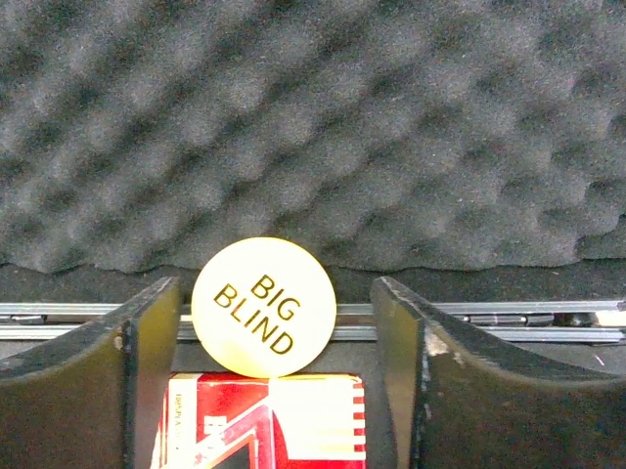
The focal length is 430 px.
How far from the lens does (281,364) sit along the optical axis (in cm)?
14.4

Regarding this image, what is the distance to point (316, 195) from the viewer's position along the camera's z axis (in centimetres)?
15.3

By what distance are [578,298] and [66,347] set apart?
0.164m

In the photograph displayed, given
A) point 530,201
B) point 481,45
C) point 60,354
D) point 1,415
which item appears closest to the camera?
point 1,415

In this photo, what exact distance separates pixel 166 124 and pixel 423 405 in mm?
113

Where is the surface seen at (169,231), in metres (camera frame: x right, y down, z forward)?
(-0.053, -0.001, 0.154)

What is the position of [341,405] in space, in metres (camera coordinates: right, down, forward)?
(0.010, 0.058, 0.145)

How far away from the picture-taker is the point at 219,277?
5.57 inches

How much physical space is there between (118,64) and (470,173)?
0.403 ft

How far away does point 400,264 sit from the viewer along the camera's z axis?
6.42 inches

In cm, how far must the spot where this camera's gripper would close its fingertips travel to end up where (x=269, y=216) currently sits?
2.5

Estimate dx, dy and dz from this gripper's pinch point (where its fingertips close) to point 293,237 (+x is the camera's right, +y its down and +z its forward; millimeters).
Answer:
(6, -16, 9)

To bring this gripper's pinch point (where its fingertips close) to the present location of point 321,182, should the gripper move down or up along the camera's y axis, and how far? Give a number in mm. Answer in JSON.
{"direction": "up", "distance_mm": 36}

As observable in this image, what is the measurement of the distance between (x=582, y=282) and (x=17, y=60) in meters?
0.210

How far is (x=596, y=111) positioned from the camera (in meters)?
0.146

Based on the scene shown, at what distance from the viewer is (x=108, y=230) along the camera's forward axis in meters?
0.153

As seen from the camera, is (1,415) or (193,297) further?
(193,297)

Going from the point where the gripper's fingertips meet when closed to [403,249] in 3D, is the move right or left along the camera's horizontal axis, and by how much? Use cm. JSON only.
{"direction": "right", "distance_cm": 4.7}

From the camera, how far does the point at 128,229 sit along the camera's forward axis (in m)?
0.153

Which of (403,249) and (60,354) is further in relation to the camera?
(403,249)

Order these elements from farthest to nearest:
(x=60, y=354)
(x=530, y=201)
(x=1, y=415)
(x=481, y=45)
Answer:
(x=530, y=201), (x=481, y=45), (x=60, y=354), (x=1, y=415)

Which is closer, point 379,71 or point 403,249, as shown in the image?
point 379,71

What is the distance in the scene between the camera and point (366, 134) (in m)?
0.143

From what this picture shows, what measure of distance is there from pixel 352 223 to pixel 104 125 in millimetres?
92

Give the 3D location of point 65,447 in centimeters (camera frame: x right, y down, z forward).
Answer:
(-4.0, 3.4, 6.4)

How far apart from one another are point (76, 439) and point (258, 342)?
0.257ft

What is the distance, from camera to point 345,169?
146mm
